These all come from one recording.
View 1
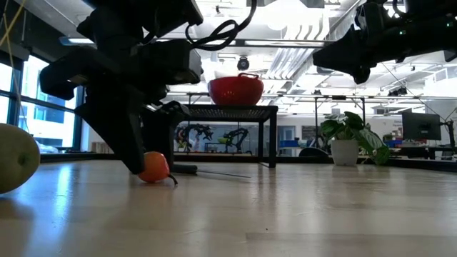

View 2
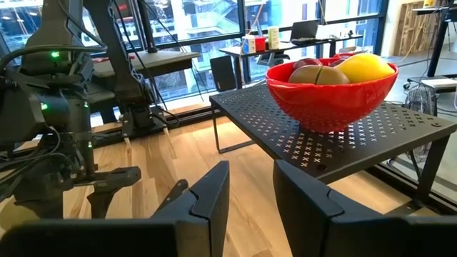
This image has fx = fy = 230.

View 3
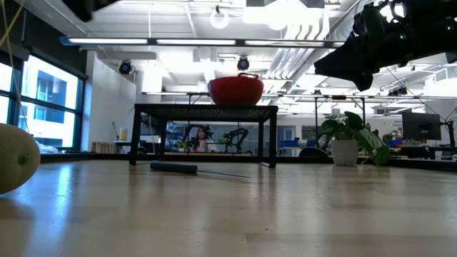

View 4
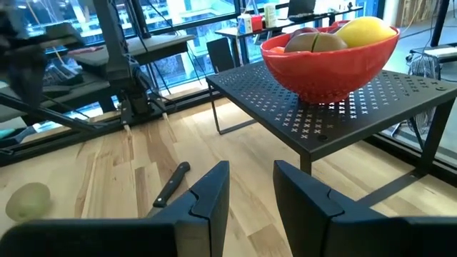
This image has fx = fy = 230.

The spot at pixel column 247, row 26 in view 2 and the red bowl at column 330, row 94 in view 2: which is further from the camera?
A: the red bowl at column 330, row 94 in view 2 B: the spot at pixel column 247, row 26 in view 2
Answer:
B
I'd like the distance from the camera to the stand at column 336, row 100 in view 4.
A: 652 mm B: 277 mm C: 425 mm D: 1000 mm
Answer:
B
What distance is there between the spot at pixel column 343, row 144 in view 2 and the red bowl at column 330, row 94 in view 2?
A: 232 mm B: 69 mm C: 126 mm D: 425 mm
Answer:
B
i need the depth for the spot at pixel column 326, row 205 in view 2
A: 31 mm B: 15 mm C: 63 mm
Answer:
C
